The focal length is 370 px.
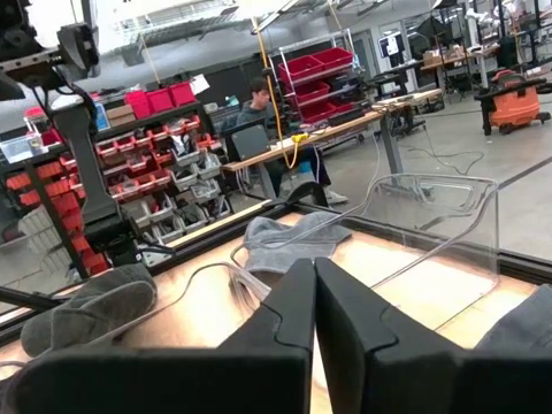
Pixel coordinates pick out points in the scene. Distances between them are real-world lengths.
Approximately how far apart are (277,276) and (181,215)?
2.24m

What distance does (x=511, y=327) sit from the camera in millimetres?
270

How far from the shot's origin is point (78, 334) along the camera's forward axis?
528 mm

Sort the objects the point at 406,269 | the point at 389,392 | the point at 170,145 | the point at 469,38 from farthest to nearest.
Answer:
1. the point at 469,38
2. the point at 170,145
3. the point at 406,269
4. the point at 389,392

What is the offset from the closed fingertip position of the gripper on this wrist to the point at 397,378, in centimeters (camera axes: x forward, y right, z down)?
(-6.2, 0.6, 0.2)

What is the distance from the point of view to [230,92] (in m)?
5.78

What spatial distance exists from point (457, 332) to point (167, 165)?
2406mm

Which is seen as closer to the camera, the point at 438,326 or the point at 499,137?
the point at 438,326

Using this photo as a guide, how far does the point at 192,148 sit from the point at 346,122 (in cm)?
122.8

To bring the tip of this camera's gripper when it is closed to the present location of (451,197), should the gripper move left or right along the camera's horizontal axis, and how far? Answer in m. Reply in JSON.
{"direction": "right", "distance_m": 0.205}

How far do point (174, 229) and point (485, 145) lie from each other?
3.36 metres

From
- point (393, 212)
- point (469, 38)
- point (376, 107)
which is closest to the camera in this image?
point (393, 212)

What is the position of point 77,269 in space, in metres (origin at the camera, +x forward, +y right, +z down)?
(2.727, -1.487, 0.468)

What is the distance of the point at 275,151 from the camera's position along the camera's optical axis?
2663mm

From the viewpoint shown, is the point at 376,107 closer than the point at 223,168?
No

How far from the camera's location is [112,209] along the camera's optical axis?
69.4 centimetres

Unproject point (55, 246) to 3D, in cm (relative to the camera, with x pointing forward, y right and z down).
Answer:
(283.3, -171.7, 30.8)

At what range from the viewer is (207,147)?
8.603 ft

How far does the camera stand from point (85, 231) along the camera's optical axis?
2.195ft

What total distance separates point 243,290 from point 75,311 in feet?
0.80

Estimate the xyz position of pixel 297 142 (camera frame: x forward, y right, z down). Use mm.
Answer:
(2681, 152, -470)

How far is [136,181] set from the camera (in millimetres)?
2503

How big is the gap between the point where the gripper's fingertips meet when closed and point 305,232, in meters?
0.49

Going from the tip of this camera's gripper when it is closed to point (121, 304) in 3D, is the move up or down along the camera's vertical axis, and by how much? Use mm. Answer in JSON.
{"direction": "down", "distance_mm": 129}

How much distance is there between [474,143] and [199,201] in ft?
10.58

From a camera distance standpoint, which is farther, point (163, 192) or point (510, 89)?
point (510, 89)

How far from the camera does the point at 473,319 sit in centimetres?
34.8
